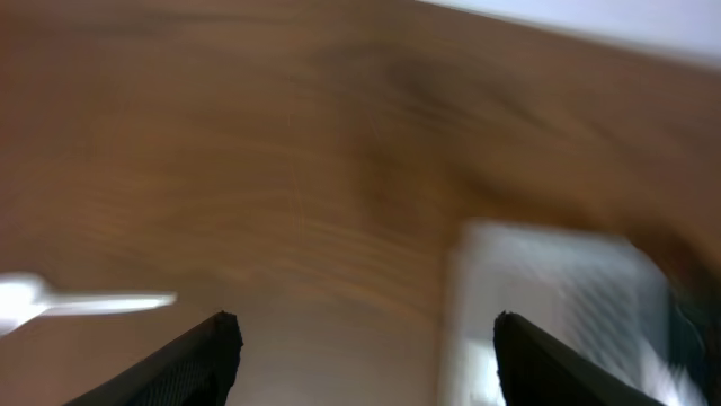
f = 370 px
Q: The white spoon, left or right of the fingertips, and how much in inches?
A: Left by 11.6 inches
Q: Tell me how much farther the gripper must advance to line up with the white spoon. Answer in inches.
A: Approx. 7.0 inches
